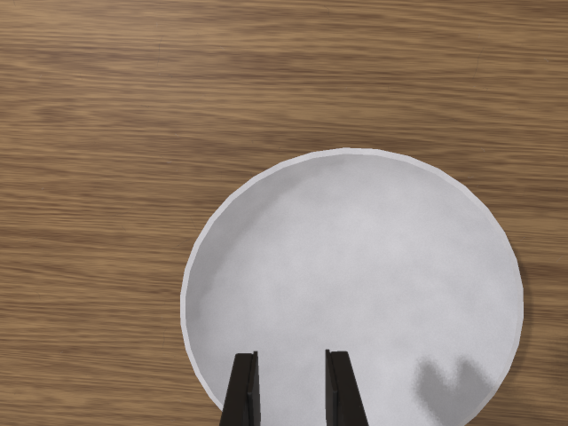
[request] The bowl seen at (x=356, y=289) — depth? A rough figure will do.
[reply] 23 centimeters
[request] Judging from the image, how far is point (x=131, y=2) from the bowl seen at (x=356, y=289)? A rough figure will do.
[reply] 22 centimeters
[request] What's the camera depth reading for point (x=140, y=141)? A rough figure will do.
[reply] 23 centimeters
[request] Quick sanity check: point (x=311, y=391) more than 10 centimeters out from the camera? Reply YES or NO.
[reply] YES
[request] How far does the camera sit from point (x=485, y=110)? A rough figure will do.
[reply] 21 centimeters
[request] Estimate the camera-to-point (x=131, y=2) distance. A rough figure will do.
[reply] 21 centimeters
